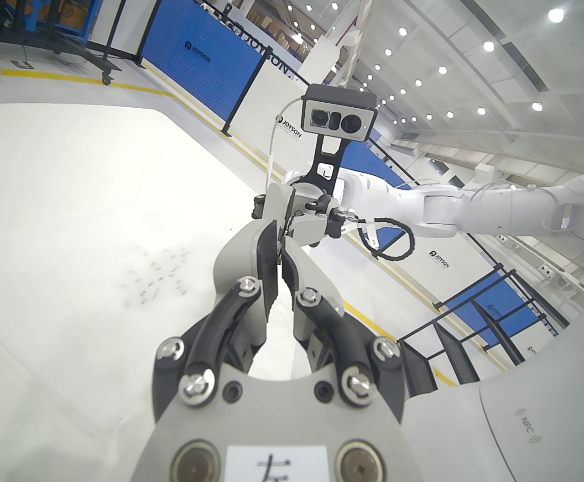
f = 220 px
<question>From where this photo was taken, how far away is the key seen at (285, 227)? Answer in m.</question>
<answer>0.15 m</answer>
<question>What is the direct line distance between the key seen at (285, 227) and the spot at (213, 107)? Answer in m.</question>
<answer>3.43 m</answer>
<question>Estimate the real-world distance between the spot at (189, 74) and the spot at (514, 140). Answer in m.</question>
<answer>6.54 m</answer>
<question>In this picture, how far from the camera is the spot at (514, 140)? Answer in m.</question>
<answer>4.38 m</answer>
